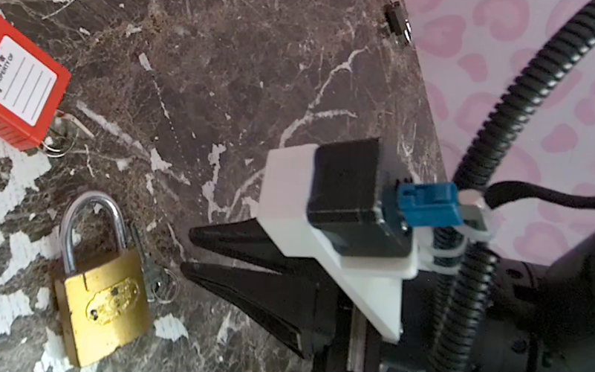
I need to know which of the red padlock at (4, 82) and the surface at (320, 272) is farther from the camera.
The surface at (320, 272).
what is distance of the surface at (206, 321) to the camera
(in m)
Approximately 0.317 m.
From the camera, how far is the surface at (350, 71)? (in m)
Approximately 0.524 m.
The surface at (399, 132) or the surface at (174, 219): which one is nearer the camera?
The surface at (174, 219).
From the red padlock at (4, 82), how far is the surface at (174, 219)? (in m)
Approximately 0.136 m.
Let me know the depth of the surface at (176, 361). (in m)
Approximately 0.293 m.
